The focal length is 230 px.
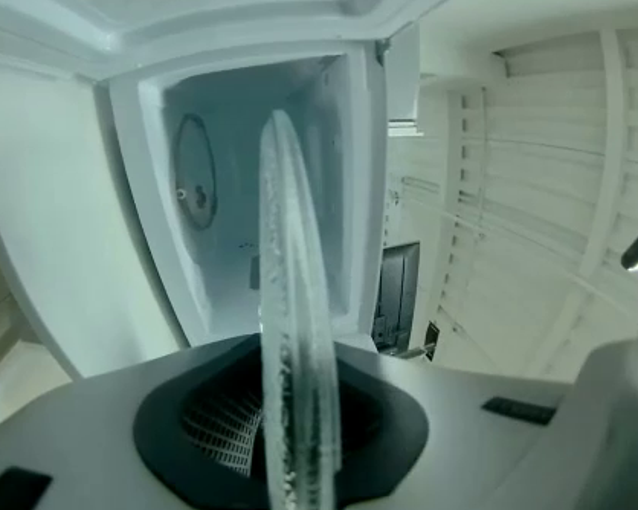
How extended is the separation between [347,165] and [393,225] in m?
3.974

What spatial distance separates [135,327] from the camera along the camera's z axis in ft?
0.615

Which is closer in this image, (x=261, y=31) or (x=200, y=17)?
(x=200, y=17)

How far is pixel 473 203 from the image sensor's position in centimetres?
246.1

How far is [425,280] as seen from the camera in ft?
11.523

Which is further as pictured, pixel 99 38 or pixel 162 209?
pixel 162 209

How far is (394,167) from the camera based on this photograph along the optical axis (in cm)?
375.5

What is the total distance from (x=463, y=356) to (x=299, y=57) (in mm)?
3857

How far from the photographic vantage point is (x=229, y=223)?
16.86 inches

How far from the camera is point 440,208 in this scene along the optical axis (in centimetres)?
290.9

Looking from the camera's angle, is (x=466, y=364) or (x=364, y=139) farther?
(x=466, y=364)

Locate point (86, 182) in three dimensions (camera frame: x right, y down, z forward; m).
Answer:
(-0.188, -0.055, 0.124)

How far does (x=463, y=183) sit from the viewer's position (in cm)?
254.1

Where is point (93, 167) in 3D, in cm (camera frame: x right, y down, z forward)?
(-19.1, -7.1, 13.1)

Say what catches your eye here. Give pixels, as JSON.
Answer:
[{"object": "plate", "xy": [287, 293]}]

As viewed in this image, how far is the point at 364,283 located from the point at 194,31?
27.8 centimetres

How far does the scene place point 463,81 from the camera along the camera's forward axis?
1.589 metres

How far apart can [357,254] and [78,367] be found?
0.876 ft
